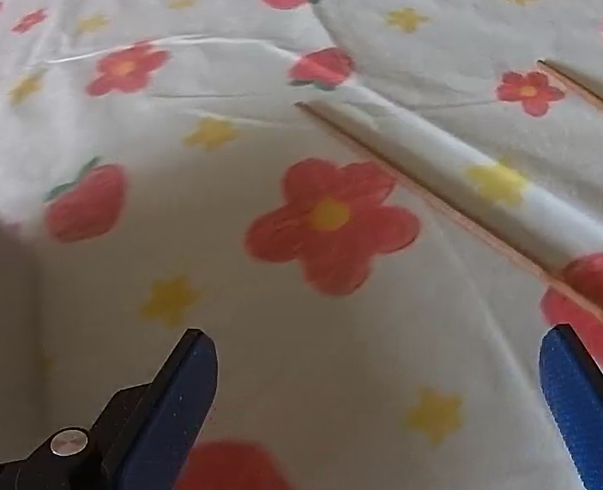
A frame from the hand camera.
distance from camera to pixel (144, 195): 25 centimeters
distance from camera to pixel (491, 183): 22 centimeters
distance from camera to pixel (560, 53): 26 centimeters
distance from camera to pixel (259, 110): 27 centimeters
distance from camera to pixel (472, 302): 19 centimeters
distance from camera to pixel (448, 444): 16 centimeters
